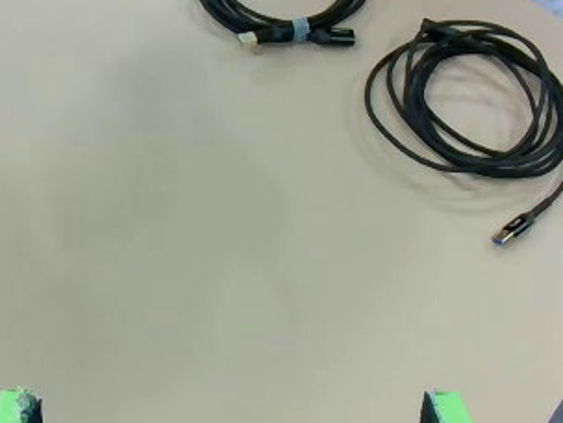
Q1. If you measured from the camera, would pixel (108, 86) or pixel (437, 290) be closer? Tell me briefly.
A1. Pixel (437, 290) is closest.

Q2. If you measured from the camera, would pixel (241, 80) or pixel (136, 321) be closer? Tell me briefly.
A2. Pixel (136, 321) is closest.

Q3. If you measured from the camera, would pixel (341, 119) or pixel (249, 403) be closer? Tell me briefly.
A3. Pixel (249, 403) is closest.

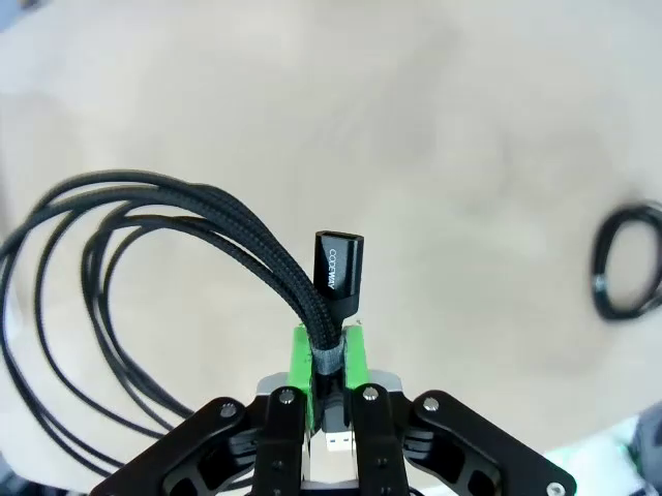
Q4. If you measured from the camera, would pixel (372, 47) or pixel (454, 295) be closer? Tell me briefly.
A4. Pixel (372, 47) is closest.

